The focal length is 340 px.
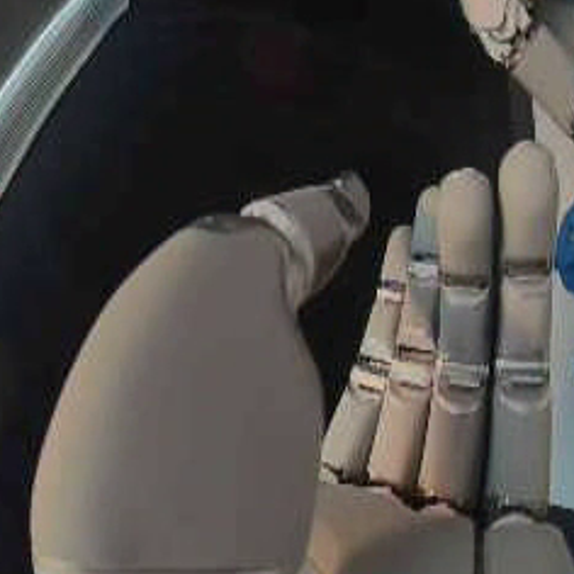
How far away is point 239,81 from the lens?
0.99 meters

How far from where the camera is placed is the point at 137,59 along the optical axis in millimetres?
1088

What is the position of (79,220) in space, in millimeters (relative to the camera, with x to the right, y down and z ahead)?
(-590, -152, 830)

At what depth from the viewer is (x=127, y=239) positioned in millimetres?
808

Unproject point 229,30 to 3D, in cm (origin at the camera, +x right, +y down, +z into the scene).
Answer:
(-22.0, -76.9, 109.6)

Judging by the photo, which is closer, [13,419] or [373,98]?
[13,419]

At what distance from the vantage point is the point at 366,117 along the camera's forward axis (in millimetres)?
897

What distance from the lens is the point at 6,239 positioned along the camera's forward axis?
803mm

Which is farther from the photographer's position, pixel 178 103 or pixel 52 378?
pixel 178 103

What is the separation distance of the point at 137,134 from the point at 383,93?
2.510 feet

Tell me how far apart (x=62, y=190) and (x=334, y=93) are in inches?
34.11

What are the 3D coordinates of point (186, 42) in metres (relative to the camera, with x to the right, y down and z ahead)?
(-0.387, -0.739, 1.098)

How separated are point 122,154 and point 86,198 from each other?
15.4 cm

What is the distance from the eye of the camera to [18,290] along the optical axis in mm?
751

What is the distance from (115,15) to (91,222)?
1.00m

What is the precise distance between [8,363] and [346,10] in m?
1.42

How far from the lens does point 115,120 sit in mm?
970

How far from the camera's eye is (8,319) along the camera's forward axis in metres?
0.72

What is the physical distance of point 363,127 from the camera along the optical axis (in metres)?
0.89

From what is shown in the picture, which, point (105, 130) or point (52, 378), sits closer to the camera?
point (52, 378)

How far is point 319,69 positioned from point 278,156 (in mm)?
319
